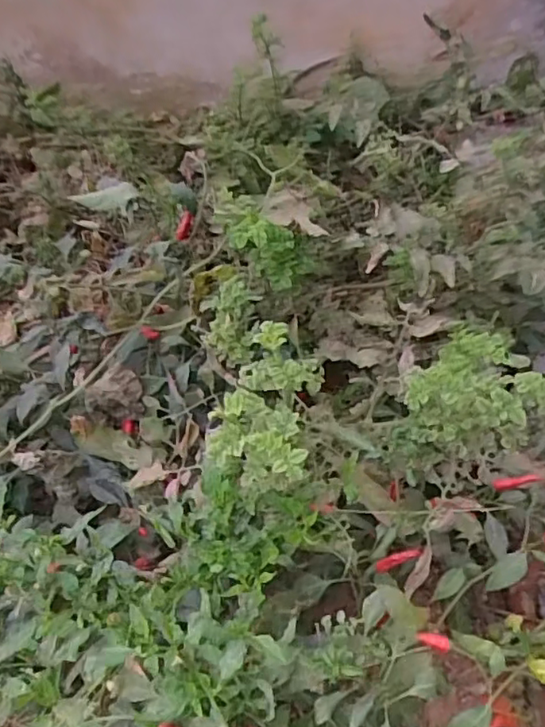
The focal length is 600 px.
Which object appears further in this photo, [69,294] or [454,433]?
[69,294]

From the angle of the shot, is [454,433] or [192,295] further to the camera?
[192,295]

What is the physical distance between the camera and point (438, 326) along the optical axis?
570 mm

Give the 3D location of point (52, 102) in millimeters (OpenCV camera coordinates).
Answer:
(-304, -360, 848)

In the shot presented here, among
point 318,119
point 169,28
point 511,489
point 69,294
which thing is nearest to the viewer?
point 69,294

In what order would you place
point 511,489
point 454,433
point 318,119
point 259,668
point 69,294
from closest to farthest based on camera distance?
point 259,668
point 454,433
point 69,294
point 511,489
point 318,119

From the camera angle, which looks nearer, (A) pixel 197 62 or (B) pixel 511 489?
(B) pixel 511 489

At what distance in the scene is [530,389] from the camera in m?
0.414

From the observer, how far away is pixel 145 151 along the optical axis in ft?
3.453

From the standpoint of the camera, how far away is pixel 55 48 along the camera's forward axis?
4.049 feet

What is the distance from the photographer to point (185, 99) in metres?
1.265

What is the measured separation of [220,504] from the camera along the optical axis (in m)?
0.392

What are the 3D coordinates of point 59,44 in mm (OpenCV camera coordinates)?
(-420, -629, 1215)

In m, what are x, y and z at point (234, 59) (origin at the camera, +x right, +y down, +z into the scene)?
(-0.072, -0.581, 1.173)

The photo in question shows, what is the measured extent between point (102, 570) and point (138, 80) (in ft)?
3.651

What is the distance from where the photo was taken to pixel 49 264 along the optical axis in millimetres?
937

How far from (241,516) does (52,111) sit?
0.703m

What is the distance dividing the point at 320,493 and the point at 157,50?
999mm

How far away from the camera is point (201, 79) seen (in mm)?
1222

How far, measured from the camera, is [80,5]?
1.126 metres

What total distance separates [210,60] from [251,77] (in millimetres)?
295

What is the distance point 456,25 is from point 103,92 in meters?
0.704

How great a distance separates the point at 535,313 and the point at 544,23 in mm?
686
